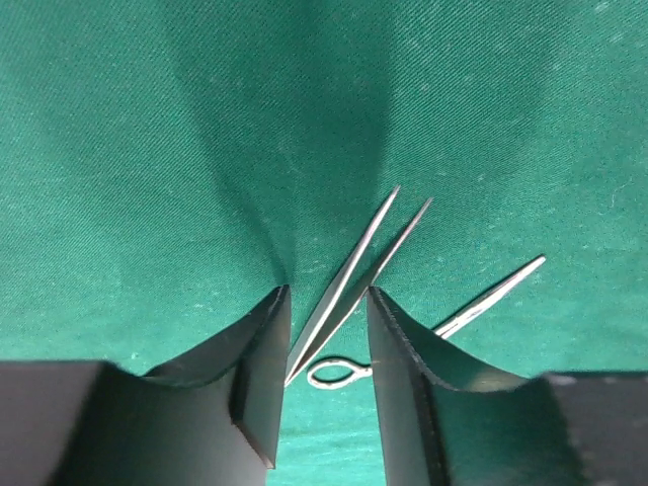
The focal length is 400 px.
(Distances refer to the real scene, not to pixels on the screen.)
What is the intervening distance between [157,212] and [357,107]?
7.4 centimetres

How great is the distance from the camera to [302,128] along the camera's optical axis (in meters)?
0.108

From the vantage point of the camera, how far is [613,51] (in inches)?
3.60

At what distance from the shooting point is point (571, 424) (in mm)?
31

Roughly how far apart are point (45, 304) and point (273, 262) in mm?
105

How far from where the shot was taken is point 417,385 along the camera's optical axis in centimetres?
6.5

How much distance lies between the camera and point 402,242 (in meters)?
0.137

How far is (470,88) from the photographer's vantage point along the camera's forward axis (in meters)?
0.099

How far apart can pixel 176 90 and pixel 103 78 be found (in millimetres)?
18

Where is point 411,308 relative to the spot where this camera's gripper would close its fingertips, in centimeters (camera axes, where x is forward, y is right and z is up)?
(1.4, 3.4, -0.6)

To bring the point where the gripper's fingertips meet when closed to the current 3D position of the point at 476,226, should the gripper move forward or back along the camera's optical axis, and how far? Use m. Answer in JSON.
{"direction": "back", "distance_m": 0.019}

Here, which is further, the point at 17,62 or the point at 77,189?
the point at 77,189

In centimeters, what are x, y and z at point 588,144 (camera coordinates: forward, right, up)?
(10.8, 7.1, 2.9)

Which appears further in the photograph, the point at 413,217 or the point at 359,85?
the point at 413,217

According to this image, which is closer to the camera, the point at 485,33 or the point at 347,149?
the point at 485,33

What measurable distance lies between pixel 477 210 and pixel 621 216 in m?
0.046

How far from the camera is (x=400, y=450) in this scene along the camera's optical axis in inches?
3.14

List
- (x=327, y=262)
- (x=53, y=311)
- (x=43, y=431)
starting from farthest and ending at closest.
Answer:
(x=53, y=311), (x=327, y=262), (x=43, y=431)

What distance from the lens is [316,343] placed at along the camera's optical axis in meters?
0.180

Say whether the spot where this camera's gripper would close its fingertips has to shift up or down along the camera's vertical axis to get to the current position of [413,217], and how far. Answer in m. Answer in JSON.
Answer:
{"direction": "up", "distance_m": 0.028}

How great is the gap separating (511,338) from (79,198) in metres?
0.179

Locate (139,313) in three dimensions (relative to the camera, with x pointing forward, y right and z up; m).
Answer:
(0.171, -0.083, -0.028)

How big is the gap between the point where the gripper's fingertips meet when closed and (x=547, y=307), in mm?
90

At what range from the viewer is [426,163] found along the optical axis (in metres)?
0.114

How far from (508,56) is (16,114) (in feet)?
0.422

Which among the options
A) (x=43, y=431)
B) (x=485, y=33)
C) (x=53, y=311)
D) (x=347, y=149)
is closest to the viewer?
(x=43, y=431)

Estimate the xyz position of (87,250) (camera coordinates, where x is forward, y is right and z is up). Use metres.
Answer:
(0.144, -0.089, 0.000)
